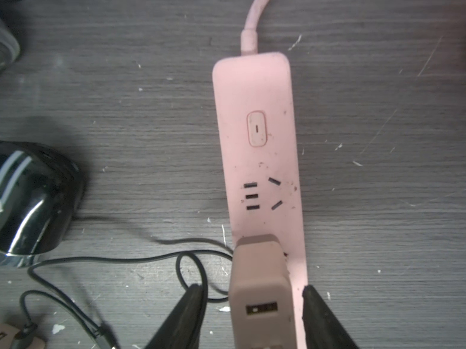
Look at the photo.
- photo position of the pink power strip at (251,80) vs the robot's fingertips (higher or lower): higher
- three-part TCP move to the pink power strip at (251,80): left by 0.6cm; up by 8.5cm; forward by 6.1cm
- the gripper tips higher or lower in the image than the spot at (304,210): lower
